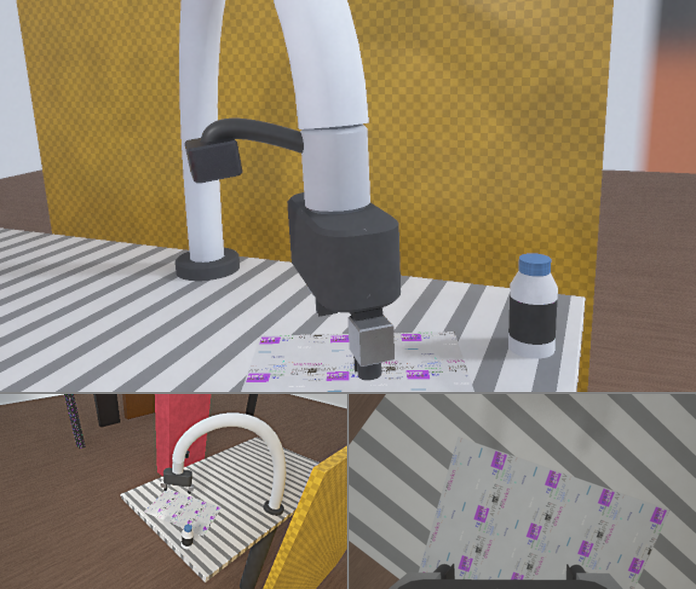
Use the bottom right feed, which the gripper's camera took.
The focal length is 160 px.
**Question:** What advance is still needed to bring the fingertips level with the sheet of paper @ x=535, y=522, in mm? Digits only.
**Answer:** 87

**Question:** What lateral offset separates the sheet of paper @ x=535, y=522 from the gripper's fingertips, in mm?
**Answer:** right: 27

